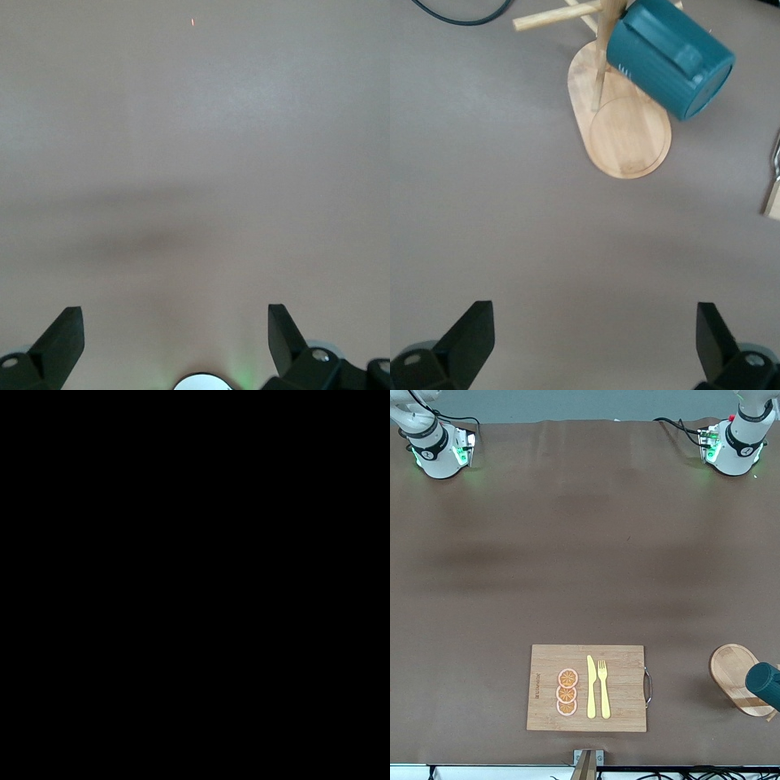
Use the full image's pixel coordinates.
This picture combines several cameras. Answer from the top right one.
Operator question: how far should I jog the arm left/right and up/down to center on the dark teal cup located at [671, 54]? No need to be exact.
54 millimeters to the right; 161 millimeters up
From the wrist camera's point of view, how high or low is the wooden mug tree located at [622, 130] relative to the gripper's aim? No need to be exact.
125 millimeters up
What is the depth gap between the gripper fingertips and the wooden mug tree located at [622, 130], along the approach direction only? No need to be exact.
387 millimeters
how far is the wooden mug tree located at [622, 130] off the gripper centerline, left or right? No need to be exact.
20 millimeters to the right
